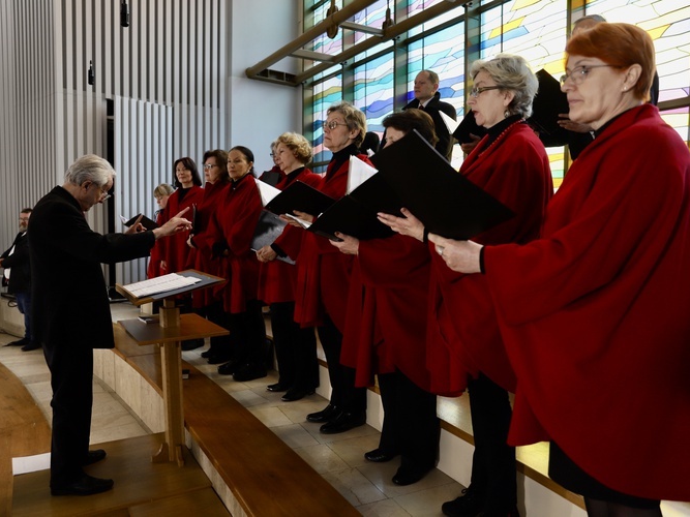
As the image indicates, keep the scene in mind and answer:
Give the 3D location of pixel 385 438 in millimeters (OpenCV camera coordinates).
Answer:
(168, 755, 2404)

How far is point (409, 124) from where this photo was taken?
6.84 ft

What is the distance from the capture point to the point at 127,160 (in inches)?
270

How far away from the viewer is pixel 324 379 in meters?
3.23

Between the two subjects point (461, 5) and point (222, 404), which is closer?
point (222, 404)

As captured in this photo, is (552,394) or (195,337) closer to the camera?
(552,394)

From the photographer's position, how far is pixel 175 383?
2581 mm

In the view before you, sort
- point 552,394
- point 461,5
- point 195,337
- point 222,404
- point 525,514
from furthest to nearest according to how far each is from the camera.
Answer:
point 461,5
point 222,404
point 195,337
point 525,514
point 552,394

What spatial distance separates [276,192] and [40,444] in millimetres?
2144

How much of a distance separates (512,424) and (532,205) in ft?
2.11

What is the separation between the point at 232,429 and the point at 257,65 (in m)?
5.99

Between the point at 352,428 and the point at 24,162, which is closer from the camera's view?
the point at 352,428

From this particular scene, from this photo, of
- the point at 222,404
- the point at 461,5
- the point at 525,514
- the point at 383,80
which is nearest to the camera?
the point at 525,514

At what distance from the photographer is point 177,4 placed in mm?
7522

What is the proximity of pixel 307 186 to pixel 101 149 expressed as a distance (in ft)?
18.7

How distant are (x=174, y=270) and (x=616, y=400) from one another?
3895 mm

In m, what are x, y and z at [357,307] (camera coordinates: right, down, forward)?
(0.05, 0.20, 2.35)

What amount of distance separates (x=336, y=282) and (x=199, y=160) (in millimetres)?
5702

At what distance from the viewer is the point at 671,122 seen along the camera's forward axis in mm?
4123

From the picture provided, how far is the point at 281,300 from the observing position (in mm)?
3189

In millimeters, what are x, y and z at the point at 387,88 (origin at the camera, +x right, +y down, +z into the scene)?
(500, -2010, 6788)

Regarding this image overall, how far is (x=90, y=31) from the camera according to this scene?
6911mm

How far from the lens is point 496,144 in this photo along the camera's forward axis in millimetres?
1630
